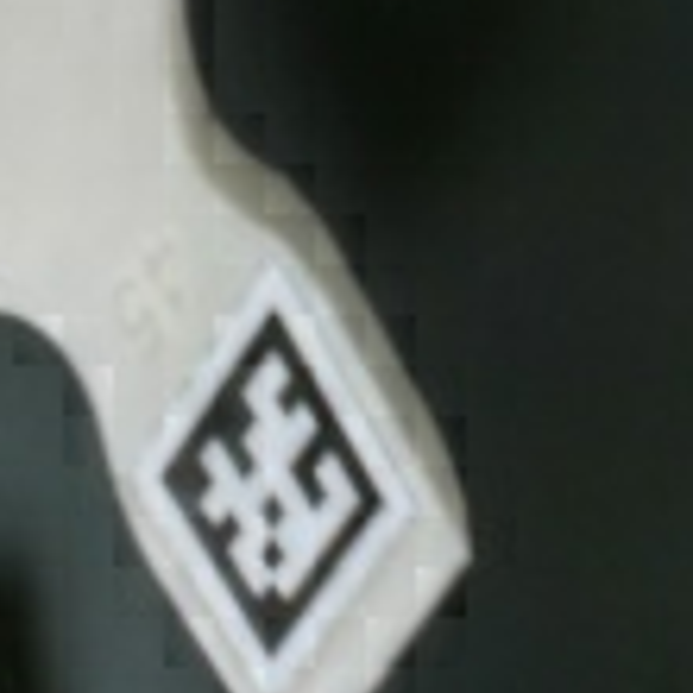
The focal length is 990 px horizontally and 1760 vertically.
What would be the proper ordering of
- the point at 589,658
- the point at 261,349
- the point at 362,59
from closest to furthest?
the point at 261,349 → the point at 362,59 → the point at 589,658

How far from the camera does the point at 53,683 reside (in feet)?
0.58

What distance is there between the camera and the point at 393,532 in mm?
126

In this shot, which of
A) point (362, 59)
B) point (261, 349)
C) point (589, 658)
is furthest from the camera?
point (589, 658)

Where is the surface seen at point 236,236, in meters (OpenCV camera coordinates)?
(-0.013, -0.007, 0.118)

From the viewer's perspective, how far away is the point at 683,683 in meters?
0.17

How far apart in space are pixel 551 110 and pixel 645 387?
32mm

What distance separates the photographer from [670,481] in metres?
0.17

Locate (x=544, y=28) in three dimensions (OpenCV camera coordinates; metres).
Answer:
(0.030, -0.027, 0.150)

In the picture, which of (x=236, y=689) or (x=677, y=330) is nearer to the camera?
(x=236, y=689)

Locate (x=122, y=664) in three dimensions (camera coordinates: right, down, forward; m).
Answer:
(-0.039, 0.031, 0.177)

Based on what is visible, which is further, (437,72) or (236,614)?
(437,72)

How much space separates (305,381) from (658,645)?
0.272ft

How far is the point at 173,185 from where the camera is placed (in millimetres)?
117

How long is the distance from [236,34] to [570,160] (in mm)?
53

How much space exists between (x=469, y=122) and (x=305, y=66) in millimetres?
26

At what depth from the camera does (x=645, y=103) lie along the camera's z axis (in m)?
0.15

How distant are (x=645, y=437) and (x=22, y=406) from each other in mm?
103

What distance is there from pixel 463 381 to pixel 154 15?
0.07 metres

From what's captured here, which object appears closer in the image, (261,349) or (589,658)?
(261,349)

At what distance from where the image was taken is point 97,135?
11.6 centimetres

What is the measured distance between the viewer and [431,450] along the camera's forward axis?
0.422 ft

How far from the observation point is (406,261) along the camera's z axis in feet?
0.52
